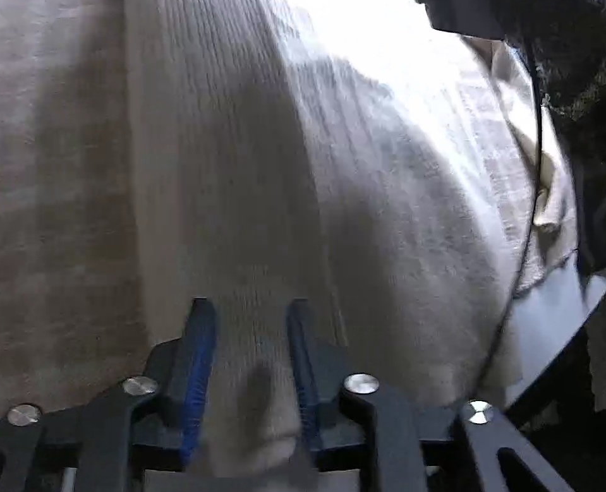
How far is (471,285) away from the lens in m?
0.215

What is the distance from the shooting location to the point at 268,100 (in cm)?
17.2

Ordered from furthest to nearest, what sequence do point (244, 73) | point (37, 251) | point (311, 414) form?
point (244, 73) → point (37, 251) → point (311, 414)

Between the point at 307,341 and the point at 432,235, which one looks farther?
the point at 432,235

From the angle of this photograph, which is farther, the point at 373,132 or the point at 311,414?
the point at 373,132

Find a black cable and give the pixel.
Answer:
(538, 143)

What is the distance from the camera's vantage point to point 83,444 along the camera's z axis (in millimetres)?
56

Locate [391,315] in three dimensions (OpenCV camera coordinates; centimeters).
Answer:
(4.3, 3.4, 18.3)

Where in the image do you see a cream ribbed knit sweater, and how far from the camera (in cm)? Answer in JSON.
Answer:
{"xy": [258, 134], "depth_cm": 16.5}

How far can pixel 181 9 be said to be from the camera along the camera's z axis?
0.159 metres

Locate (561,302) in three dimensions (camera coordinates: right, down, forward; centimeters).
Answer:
(21.5, 5.2, 26.7)

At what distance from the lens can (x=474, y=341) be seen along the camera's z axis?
20.6 cm

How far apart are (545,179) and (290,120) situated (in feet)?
0.848

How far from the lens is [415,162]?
0.710 ft

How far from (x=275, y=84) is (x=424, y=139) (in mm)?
103

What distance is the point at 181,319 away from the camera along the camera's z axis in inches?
5.33

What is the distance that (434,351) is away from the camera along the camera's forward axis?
0.191 m

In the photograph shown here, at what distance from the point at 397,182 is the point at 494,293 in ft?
0.319

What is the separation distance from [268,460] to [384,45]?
0.253 metres
